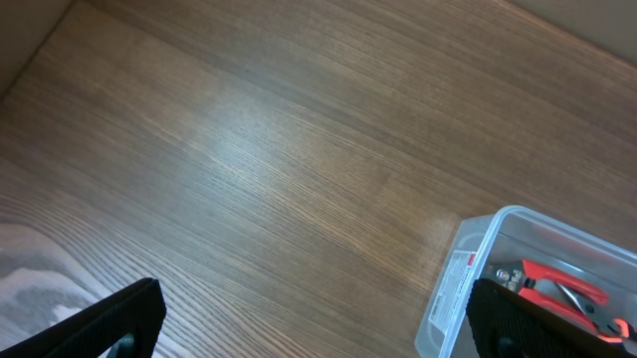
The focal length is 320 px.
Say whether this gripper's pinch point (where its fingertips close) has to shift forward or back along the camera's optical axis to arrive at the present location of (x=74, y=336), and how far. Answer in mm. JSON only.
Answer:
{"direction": "back", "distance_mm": 33}

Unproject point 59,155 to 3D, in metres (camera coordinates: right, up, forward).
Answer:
(-0.323, 0.030, 0.397)

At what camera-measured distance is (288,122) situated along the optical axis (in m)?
0.40

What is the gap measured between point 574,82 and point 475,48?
5.22 inches

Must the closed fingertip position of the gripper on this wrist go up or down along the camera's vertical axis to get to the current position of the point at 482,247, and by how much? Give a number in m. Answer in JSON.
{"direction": "down", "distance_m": 0.026}

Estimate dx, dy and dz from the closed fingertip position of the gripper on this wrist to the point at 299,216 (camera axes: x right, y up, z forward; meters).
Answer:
(-0.023, -0.009, 0.290)

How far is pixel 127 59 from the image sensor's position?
0.41 m

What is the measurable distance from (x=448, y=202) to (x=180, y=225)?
32.1 cm

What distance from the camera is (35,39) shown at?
411 millimetres

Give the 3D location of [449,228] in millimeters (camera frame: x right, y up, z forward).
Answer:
(155, -57, 383)

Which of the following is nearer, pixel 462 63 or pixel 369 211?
pixel 369 211

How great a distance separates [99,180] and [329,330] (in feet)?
1.08

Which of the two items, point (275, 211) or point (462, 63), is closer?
point (275, 211)

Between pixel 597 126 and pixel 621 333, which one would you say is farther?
pixel 597 126

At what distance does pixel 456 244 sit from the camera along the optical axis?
367 mm

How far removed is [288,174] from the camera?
15.46 inches

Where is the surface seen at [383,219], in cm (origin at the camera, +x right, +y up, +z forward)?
(7.7, -4.7, 38.5)

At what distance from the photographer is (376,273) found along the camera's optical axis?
376 mm

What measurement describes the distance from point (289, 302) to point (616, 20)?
20.08 inches

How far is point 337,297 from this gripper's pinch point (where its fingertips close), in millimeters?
296

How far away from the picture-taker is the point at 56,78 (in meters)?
0.41

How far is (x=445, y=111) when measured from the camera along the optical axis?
15.89 inches

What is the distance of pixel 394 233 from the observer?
0.38 meters

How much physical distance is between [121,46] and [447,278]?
49.2cm

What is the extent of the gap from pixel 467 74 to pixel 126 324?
442 mm
